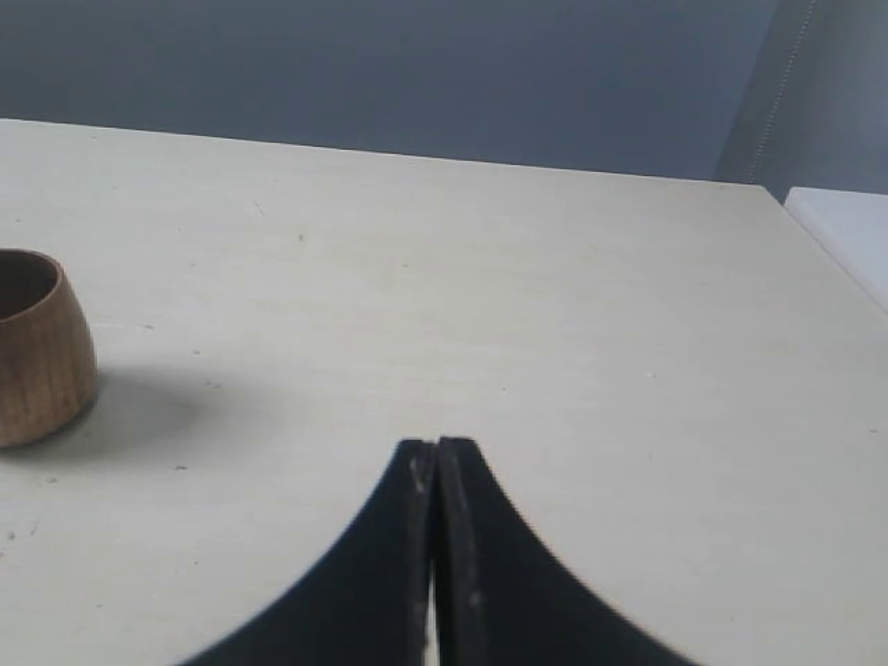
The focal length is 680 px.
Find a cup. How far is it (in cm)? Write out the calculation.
Pixel: (42, 348)
Opposite edges: (48, 257), (48, 436)
Apparent size = 436 - 257 = 179 px
Real size ≈ 8.5 cm
Distance from the camera = focal length × real size / apparent size = 680 × 8.5 / 179 = 32.3 cm
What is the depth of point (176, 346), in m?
0.402
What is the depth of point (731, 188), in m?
0.681
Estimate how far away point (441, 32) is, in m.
0.845
